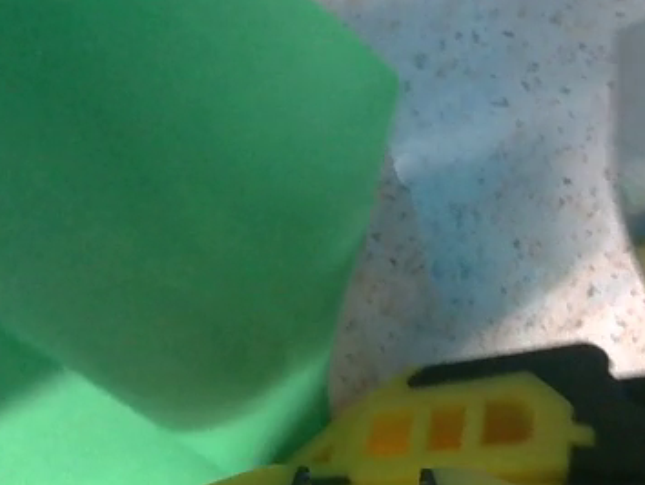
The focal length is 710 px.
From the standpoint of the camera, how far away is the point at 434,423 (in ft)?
0.42

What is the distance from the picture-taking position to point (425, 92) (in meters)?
0.13

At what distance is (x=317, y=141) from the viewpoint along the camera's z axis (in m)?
0.12

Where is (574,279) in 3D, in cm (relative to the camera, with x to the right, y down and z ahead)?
(7.0, 1.0, 19.3)

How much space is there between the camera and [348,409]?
0.472 ft

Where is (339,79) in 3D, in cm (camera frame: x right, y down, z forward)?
(0.3, -2.7, 11.5)

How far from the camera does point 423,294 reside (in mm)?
152

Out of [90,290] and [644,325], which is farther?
[644,325]

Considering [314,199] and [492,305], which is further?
[492,305]

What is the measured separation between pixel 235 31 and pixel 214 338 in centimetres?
4.7

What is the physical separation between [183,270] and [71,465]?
35 mm

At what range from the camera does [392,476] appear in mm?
124

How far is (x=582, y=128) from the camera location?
0.17 meters

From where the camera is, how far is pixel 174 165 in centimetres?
9.8

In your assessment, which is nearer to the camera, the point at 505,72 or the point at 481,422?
the point at 481,422

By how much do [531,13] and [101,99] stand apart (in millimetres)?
93

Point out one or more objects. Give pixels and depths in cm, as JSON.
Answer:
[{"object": "paper", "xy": [48, 130], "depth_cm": 8.5}]

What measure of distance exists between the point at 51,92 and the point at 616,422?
0.311 ft
